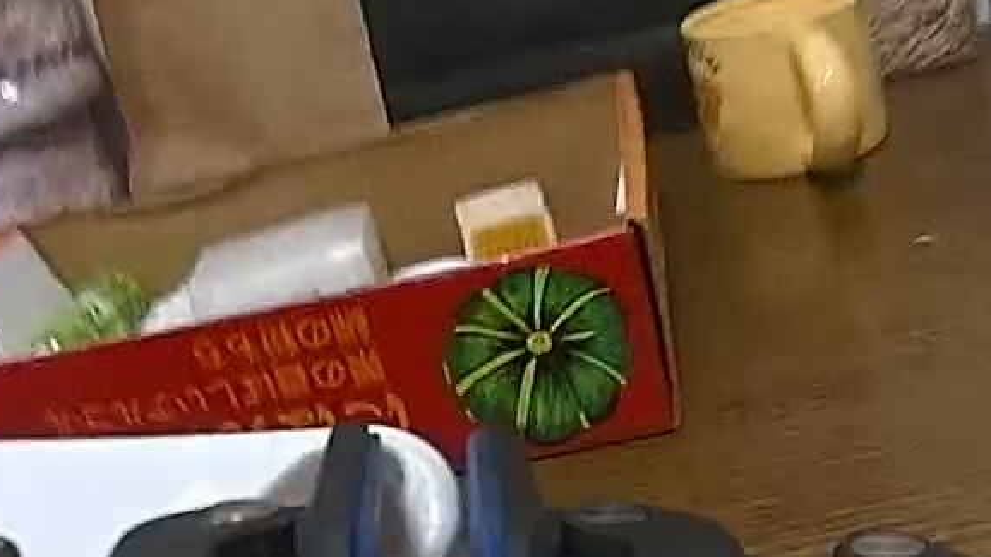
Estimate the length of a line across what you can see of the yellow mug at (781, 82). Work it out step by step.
Actual size ≈ 9.5 cm
Edge pixels: (693, 99), (880, 65)
Size in pixels = √((880 - 693)² + (99 - 65)²) = 190 px
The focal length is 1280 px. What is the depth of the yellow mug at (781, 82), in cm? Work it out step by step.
Depth = focal length · actual size / size in pixels = 1280 · 9.5 / 190 = 64.0 cm
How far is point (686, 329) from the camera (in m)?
0.469
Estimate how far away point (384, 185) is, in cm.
62.0
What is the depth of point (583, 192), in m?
0.606
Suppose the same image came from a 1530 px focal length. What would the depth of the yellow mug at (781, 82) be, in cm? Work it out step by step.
Depth = focal length · actual size / size in pixels = 1530 · 9.5 / 190 = 76.5 cm
